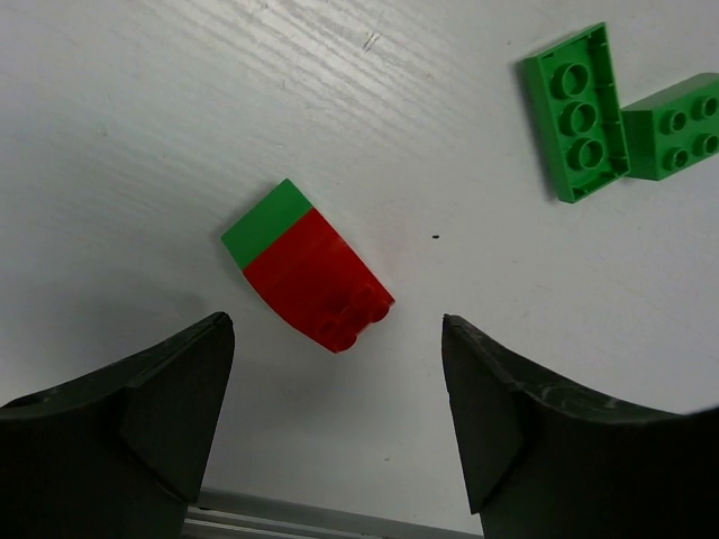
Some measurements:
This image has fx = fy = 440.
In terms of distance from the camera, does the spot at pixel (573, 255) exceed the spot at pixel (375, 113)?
yes

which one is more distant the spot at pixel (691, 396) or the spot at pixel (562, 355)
spot at pixel (691, 396)

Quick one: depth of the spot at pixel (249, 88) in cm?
15.6

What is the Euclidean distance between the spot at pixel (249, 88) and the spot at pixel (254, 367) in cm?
11.2

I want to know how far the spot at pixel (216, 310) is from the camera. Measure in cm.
17.8

